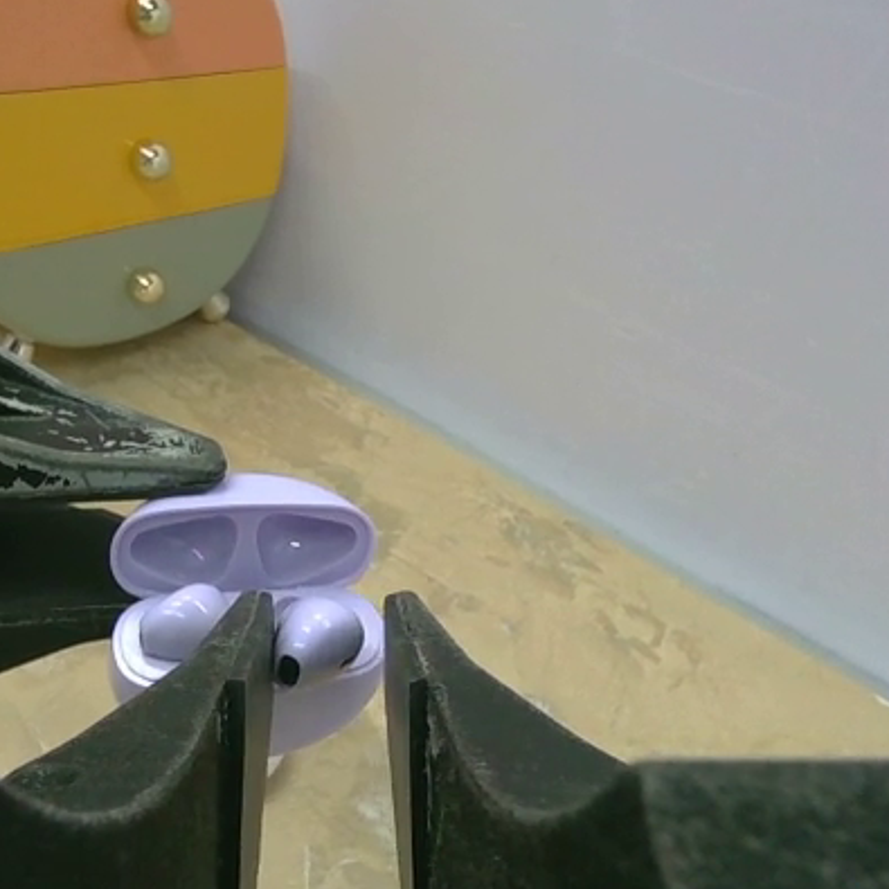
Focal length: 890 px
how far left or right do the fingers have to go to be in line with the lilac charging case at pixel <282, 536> Left by 0.8 cm
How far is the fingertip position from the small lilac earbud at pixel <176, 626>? 2.5 cm
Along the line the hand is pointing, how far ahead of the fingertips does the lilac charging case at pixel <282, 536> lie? 1.7 cm
